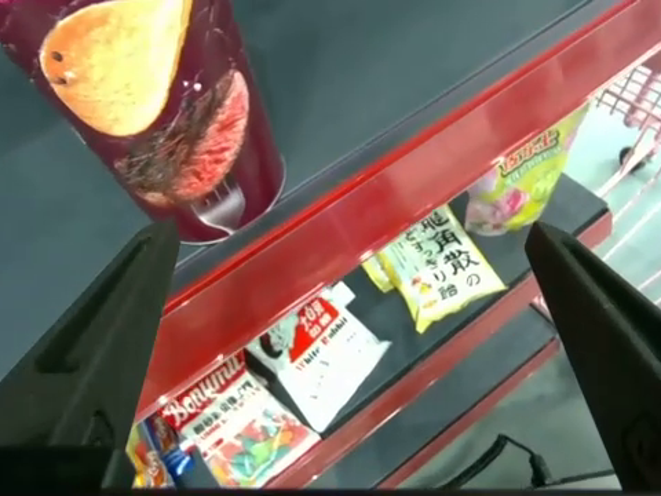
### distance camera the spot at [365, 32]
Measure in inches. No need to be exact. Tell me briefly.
The camera is separated from the spot at [365, 32] by 10 in.

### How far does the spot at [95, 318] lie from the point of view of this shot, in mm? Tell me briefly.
Seen from the camera, the spot at [95, 318] lies at a depth of 89 mm.

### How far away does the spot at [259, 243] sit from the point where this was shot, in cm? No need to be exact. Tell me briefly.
The estimated depth of the spot at [259, 243] from the camera is 18 cm.

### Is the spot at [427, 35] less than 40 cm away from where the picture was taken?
Yep.

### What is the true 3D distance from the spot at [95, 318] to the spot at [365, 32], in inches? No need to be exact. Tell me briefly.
Straight-line distance, the spot at [95, 318] to the spot at [365, 32]: 8 in.

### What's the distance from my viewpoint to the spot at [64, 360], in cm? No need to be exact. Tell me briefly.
The distance between the lens and the spot at [64, 360] is 8 cm.

